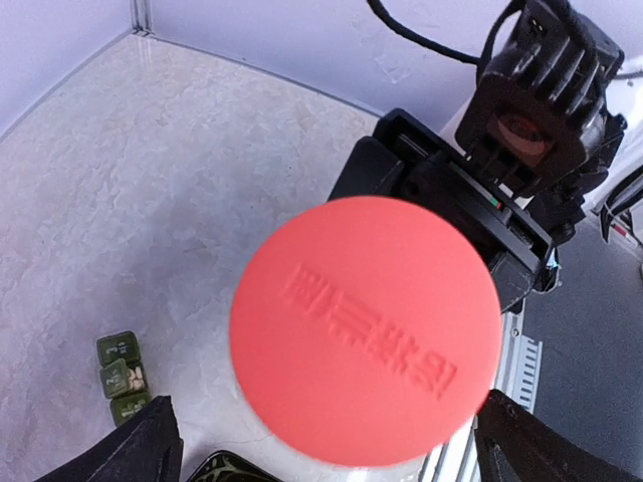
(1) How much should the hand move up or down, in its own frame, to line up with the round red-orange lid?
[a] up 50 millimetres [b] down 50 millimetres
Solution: [a] up 50 millimetres
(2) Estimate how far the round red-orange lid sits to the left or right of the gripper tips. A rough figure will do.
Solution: right 6 millimetres
